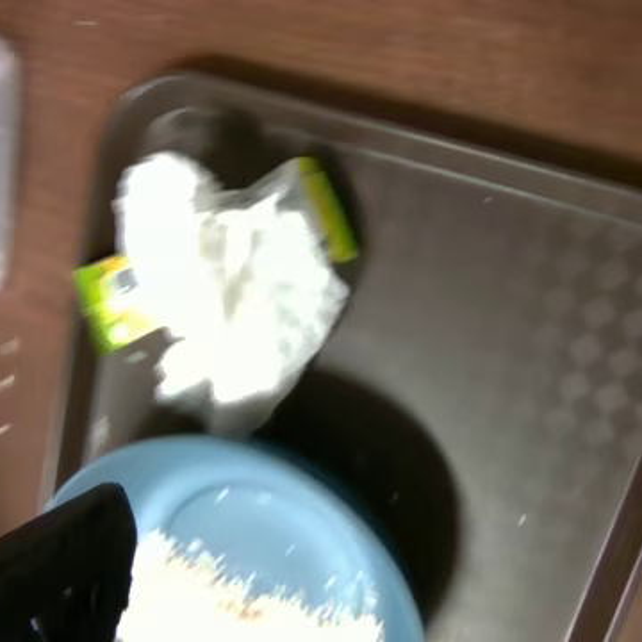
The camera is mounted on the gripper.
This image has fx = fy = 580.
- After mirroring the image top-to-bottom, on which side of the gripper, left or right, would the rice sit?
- Left
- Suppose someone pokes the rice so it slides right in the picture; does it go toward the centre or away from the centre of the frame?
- Toward the centre
